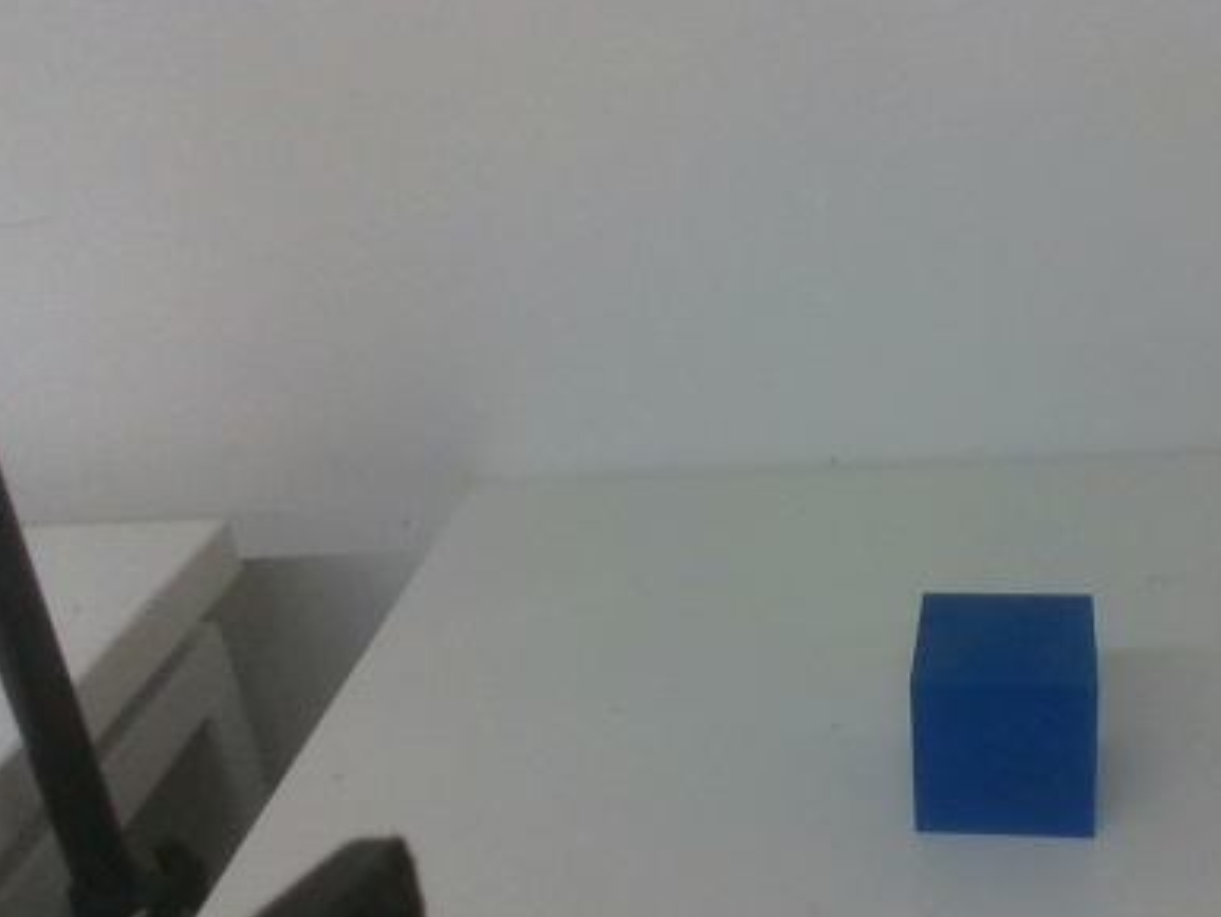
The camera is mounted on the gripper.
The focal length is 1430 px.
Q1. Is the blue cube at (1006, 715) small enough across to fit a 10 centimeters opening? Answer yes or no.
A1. yes

